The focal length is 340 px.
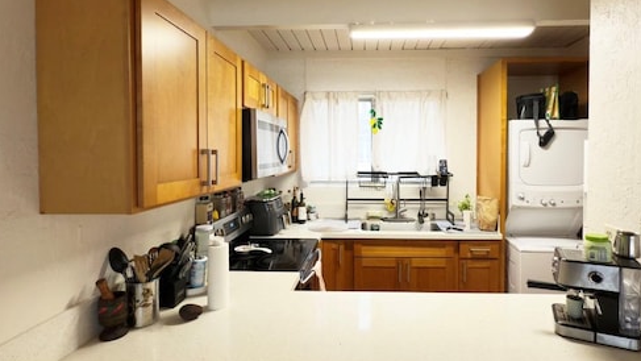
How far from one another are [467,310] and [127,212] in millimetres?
1256

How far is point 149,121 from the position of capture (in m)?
1.09

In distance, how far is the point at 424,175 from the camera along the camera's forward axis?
3333mm

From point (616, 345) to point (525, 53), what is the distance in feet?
9.55

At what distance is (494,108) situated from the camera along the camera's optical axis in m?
2.81

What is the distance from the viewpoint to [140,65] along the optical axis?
1047 mm

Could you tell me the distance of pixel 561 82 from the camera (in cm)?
306

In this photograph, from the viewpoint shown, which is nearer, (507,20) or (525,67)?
(507,20)

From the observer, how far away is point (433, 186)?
330 cm

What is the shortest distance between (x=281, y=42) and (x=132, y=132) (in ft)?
7.97

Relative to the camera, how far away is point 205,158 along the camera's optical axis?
146 cm

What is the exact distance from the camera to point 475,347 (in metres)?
1.10

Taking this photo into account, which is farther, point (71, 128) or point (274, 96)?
point (274, 96)

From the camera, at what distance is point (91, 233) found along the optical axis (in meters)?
1.33

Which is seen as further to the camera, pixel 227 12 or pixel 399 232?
pixel 399 232

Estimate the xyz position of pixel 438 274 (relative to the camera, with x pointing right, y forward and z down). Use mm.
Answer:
(1005, 2836, 782)

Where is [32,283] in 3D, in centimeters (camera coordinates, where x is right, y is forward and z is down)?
(-86, 114, 30)

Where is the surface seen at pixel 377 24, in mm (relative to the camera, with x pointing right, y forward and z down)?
(361, 2064, -981)

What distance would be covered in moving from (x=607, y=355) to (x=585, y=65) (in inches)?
104

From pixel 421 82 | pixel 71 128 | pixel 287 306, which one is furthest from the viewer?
pixel 421 82

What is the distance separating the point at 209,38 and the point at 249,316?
3.84 feet

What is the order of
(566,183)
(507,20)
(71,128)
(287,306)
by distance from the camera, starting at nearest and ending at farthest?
1. (71,128)
2. (287,306)
3. (507,20)
4. (566,183)

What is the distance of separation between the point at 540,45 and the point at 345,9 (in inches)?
83.2
